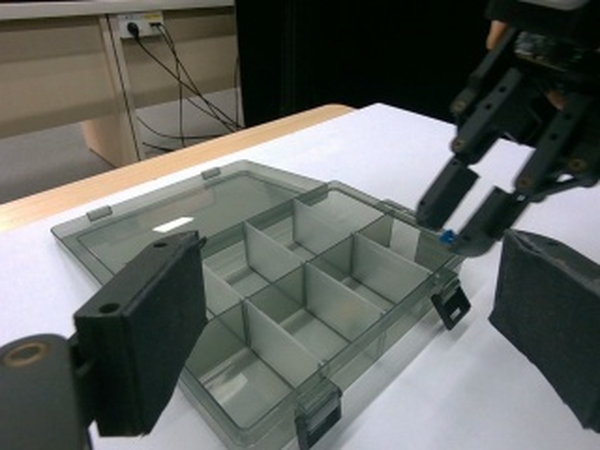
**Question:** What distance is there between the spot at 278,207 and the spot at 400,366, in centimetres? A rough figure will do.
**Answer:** 15 centimetres.

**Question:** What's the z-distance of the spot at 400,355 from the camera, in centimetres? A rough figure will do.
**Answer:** 25 centimetres.

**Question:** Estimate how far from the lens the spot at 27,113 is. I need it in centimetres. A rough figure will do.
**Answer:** 138 centimetres.

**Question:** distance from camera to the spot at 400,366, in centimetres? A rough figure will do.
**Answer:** 24 centimetres.

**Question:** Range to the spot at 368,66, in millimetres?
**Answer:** 1250 millimetres.

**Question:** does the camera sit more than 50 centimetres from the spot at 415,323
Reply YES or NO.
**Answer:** NO.

